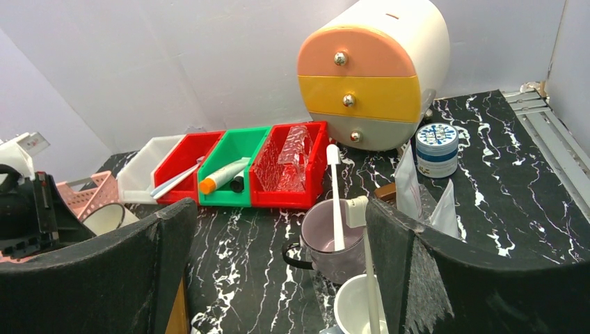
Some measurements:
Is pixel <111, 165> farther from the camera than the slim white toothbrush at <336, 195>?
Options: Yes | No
Yes
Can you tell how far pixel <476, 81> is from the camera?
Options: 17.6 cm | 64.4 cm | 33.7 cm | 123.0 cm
64.4 cm
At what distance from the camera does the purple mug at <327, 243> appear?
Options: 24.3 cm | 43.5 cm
43.5 cm
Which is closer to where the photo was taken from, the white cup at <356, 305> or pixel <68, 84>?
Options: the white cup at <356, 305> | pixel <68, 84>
the white cup at <356, 305>
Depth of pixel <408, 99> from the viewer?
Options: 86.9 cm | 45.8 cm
45.8 cm
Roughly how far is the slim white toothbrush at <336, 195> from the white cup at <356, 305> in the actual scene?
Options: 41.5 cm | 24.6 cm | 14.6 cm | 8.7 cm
14.6 cm
